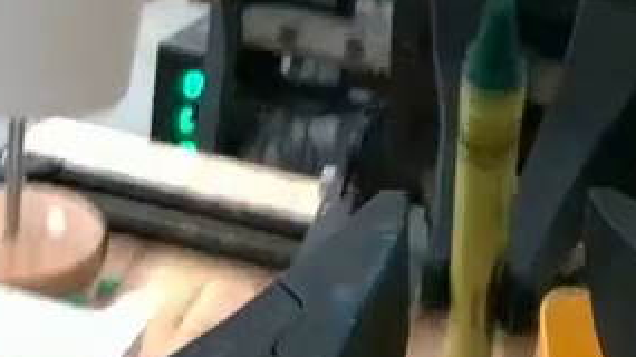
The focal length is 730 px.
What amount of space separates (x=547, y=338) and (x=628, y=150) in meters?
0.46

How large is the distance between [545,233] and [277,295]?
0.07 metres

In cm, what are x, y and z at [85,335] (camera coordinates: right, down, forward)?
(-14.9, 10.2, 52.0)

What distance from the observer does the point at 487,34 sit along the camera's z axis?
0.09m

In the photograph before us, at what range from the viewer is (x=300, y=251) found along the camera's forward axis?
0.70m

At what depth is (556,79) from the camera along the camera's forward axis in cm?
16.7

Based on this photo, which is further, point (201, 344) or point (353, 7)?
point (353, 7)

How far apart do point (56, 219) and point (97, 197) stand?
8.4 centimetres

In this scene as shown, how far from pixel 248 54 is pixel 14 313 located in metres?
0.39

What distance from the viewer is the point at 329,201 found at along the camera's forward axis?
774 mm

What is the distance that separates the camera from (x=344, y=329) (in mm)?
66

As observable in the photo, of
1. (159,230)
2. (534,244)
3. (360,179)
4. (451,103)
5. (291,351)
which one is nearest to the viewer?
(291,351)

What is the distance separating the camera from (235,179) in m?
0.82

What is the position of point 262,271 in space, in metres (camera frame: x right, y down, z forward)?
(-0.047, 0.083, 0.696)

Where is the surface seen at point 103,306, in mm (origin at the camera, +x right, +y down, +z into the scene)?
(-167, 100, 626)

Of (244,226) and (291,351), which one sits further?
(244,226)

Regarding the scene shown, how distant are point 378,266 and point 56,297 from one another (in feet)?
1.90

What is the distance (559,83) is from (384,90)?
62mm

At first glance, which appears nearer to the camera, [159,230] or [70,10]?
[70,10]

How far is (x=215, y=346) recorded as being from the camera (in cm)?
6.5

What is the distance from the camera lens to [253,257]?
0.70 m

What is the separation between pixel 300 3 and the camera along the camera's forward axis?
0.674 feet

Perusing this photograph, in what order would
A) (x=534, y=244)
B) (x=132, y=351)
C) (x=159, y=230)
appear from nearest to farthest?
(x=534, y=244) < (x=132, y=351) < (x=159, y=230)
